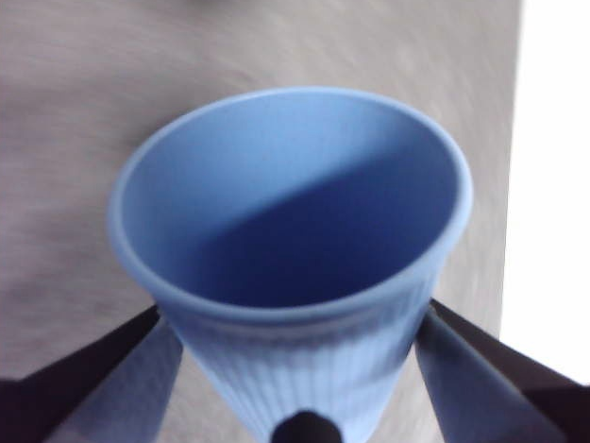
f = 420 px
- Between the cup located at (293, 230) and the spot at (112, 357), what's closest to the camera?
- the spot at (112, 357)
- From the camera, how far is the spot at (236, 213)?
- roughly 128 mm
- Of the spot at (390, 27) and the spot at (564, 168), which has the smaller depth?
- the spot at (390, 27)
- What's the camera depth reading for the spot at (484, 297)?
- roughly 712 mm
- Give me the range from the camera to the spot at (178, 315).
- roughly 72 mm
